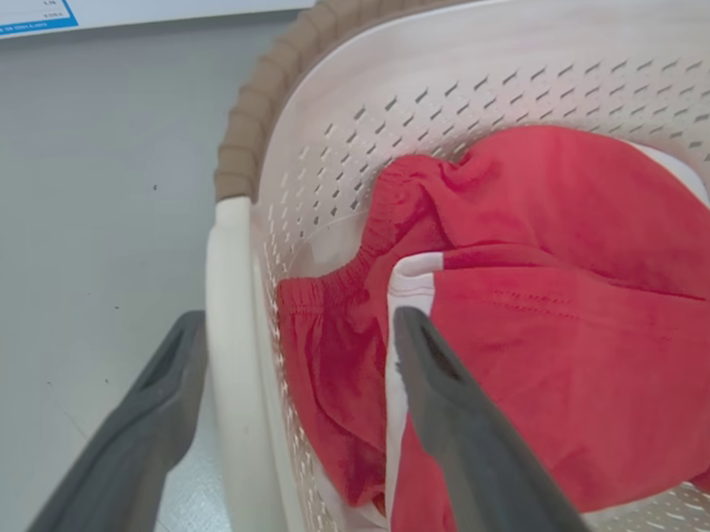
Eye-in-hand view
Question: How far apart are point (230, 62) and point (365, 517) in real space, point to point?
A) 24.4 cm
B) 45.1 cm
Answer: A

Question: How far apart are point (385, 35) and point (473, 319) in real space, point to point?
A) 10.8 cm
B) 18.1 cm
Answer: A

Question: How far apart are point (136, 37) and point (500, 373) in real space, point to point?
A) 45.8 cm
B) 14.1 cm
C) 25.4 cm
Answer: C

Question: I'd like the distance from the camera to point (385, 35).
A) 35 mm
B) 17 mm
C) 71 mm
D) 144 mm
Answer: D

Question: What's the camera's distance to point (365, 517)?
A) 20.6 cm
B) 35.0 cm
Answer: A

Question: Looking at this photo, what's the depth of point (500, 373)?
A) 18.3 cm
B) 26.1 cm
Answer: A

